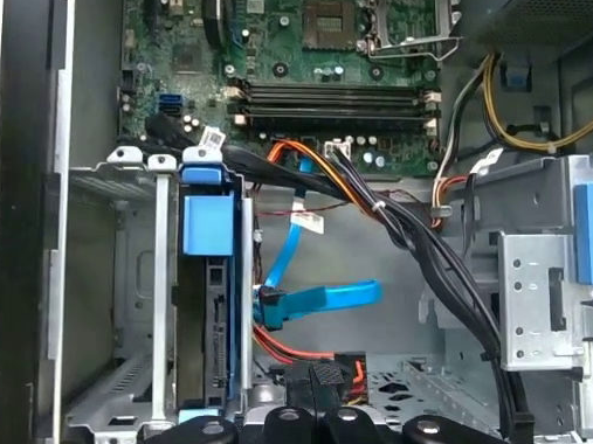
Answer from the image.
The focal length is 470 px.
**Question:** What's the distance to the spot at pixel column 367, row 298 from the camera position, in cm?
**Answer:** 18.6 centimeters

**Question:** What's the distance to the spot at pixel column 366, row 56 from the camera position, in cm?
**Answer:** 36.0 centimeters

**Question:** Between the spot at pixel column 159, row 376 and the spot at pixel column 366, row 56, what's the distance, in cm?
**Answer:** 27.7 centimeters

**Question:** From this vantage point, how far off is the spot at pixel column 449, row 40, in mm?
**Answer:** 341 millimeters

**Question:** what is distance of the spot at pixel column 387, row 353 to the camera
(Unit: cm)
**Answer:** 37.0 centimeters

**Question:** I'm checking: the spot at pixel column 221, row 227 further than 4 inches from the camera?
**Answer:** yep

